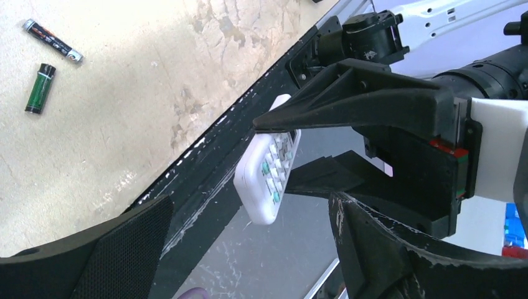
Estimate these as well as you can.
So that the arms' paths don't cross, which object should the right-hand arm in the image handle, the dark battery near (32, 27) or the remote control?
The remote control.
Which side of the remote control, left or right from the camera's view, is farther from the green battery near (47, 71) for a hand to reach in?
Right.
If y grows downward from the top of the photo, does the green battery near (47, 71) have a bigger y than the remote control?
No.
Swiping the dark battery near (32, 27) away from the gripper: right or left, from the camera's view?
Left.
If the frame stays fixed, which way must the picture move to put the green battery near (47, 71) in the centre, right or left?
Right.
